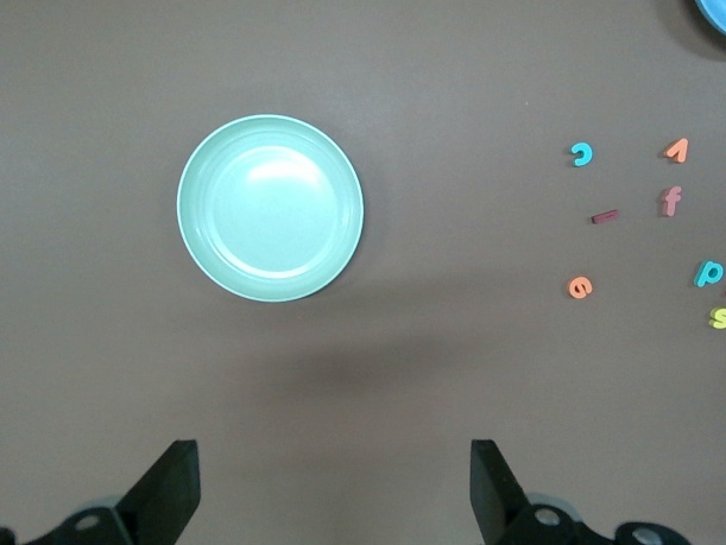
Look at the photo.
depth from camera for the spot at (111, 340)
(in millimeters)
About 526 mm

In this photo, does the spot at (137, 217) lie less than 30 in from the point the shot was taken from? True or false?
True

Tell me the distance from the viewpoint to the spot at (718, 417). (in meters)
About 0.565 m

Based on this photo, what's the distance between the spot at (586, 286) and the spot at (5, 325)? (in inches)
About 26.3 in

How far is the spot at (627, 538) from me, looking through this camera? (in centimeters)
About 9.5 cm

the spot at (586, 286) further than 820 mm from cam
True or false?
False

